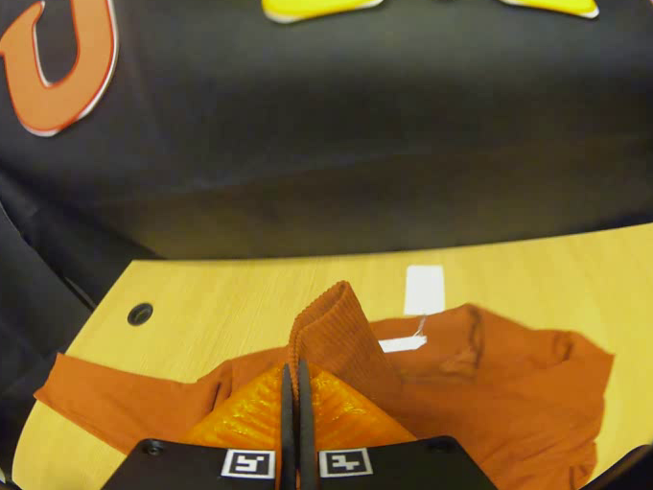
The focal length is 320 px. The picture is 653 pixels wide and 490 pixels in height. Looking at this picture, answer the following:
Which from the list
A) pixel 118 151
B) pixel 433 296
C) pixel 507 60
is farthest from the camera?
pixel 433 296

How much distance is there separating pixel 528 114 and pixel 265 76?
30.8 centimetres

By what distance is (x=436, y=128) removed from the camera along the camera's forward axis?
31.6cm

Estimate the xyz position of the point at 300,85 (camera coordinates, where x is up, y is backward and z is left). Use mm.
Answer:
(188, -282, 23)

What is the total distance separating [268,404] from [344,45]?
1.064ft

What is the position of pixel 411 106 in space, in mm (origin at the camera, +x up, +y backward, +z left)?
(169, -298, -97)

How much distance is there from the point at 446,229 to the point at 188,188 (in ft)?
1.222

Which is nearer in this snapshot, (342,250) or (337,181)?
(337,181)

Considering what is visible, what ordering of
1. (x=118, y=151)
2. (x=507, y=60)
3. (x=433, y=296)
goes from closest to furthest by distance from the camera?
(x=507, y=60)
(x=118, y=151)
(x=433, y=296)

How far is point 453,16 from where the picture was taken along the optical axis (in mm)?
203

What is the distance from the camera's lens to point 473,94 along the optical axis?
0.904 ft

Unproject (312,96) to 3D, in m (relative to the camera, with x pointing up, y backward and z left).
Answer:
(0.178, -0.292, 0.012)

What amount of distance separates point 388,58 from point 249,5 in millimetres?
153

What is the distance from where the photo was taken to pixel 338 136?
333 millimetres

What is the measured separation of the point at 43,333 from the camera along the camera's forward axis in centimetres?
41.9

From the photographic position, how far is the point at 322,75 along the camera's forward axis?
27.2 cm

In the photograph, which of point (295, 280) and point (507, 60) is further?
point (295, 280)

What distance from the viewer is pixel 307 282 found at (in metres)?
0.474

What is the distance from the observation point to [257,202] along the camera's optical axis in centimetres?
40.0

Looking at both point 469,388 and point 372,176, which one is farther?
point 372,176

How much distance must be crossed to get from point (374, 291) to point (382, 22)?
0.384 metres

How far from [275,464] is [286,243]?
16.43 inches

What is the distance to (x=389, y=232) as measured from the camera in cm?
45.3
